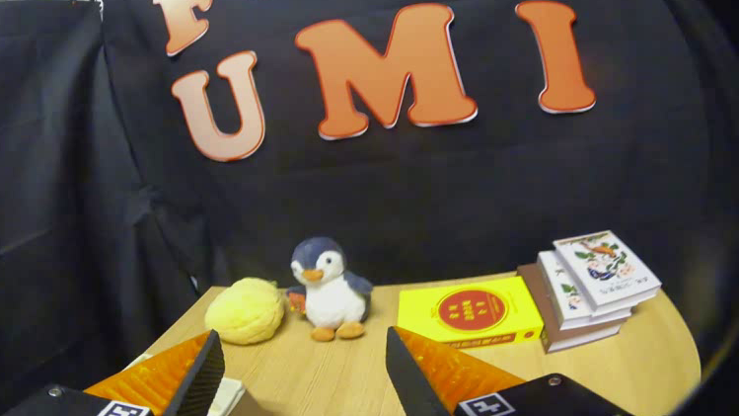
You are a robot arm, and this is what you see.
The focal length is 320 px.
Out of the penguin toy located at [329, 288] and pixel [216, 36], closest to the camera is the penguin toy located at [329, 288].
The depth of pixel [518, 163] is 0.668 metres.
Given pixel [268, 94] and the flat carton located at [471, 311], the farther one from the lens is pixel [268, 94].
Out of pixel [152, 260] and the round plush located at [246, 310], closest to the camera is the round plush located at [246, 310].
